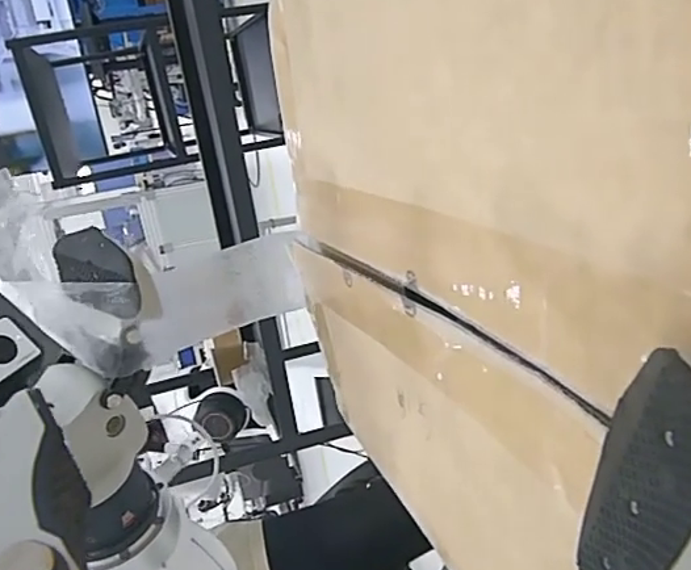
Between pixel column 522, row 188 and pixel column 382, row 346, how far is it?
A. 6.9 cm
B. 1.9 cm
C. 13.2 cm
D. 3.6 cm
C

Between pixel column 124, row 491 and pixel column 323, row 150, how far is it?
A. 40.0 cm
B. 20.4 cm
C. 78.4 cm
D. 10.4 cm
B

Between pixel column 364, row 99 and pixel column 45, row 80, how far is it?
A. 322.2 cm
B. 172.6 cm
B

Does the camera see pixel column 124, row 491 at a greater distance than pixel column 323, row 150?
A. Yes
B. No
A

